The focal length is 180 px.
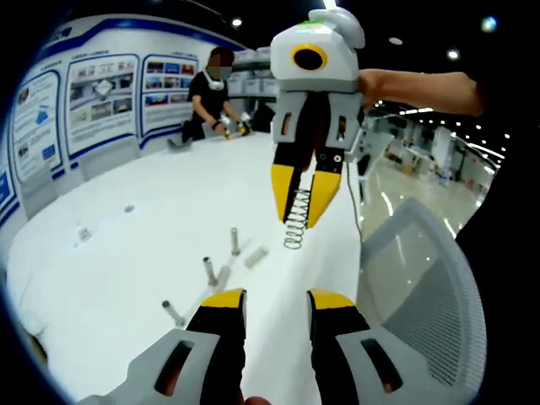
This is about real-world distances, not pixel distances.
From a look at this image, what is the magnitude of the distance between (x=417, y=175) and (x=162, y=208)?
5.983 m

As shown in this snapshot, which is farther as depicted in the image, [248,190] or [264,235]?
[248,190]

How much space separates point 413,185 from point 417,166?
1.197m

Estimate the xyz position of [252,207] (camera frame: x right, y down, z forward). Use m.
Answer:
(-0.055, 0.001, 0.473)

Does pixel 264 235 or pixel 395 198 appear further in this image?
pixel 395 198

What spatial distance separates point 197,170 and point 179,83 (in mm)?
2159

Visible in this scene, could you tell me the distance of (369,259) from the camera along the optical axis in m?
0.339

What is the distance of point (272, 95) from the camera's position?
2.070m

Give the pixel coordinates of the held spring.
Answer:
[294,220]

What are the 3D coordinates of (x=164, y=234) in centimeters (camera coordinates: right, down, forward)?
(-23.9, 6.0, 34.2)

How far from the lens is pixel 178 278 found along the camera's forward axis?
25.5 cm

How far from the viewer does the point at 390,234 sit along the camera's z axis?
0.313 metres

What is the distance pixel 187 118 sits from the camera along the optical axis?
7.359 feet

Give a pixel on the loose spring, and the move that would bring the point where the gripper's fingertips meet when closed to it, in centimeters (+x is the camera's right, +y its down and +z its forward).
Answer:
(256, 256), offset (-3.4, 3.0, 19.6)

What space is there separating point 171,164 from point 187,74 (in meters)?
2.156

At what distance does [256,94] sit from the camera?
215.5 cm

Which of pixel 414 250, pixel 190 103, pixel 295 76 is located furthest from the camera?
pixel 190 103

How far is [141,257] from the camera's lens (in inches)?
10.69

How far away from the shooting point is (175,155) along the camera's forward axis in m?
0.884
